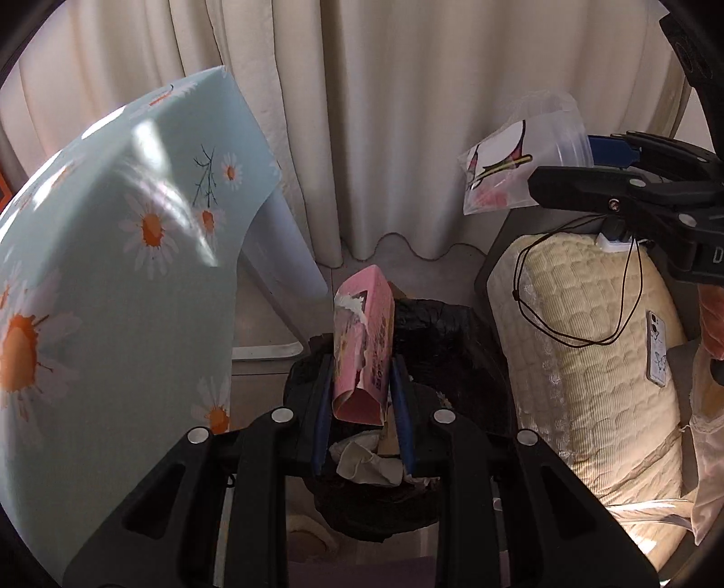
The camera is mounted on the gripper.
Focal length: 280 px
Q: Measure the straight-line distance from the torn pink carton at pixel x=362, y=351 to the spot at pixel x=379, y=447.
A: 0.30 m
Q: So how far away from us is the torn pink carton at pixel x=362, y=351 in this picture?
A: 0.10 m
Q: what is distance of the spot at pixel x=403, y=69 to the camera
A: 0.46 m
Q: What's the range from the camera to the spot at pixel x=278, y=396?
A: 0.71 m
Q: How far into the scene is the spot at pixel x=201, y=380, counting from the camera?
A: 0.15 m
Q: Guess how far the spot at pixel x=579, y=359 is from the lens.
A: 0.37 m
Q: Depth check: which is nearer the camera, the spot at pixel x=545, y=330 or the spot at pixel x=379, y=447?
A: the spot at pixel x=379, y=447
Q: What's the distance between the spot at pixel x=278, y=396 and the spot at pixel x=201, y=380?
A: 0.61 m
